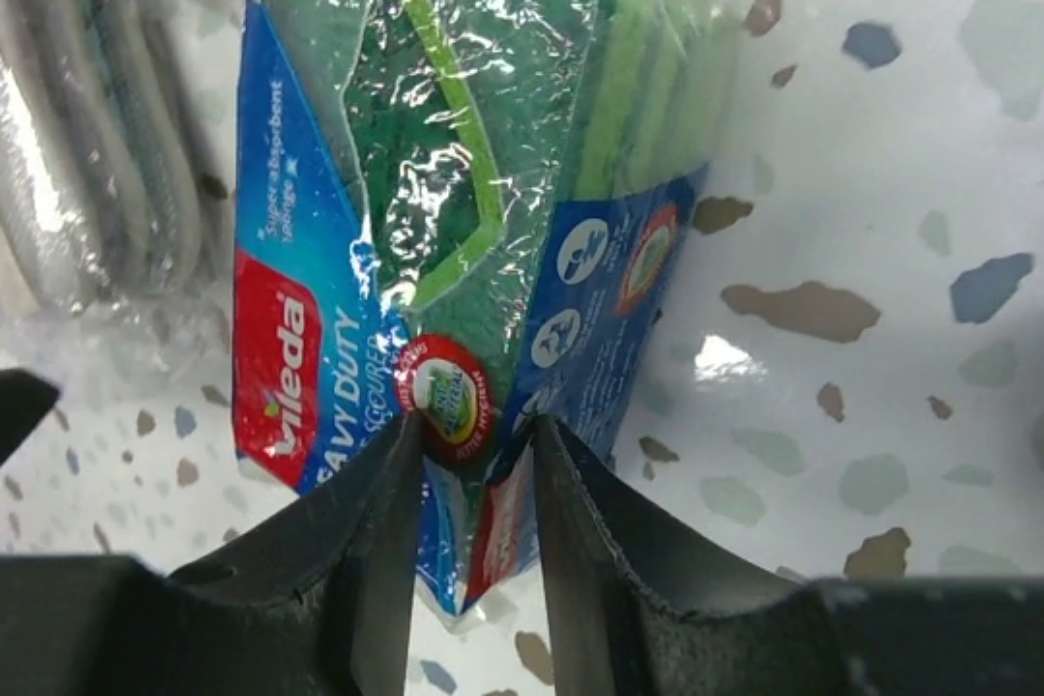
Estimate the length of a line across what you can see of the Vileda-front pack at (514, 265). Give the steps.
True size ~ 8.7 cm
Edges: (239, 230), (663, 284)
Size in the image = sqrt((663 - 239)**2 + (284 - 230)**2) = 427 px
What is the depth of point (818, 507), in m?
0.168
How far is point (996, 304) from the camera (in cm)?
13.7
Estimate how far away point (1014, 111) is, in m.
0.127
